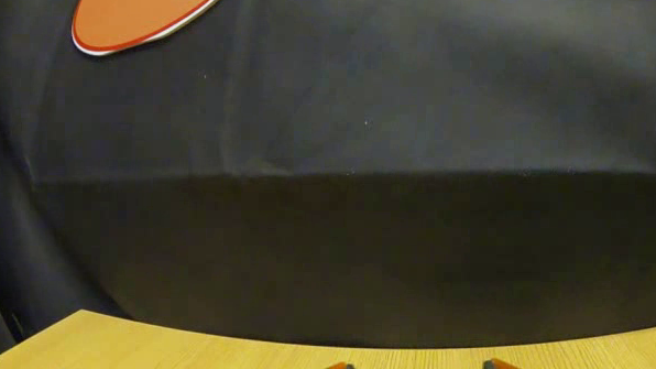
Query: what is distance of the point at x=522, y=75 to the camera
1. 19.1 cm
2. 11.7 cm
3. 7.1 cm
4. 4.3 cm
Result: 1.
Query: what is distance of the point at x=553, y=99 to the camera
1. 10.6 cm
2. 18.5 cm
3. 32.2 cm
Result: 2.
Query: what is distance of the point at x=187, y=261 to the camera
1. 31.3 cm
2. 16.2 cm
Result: 1.
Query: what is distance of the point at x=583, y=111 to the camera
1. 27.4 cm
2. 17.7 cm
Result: 2.
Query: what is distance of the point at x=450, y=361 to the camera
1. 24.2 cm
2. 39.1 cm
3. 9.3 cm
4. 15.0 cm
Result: 1.
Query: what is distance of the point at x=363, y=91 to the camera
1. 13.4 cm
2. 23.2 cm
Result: 2.
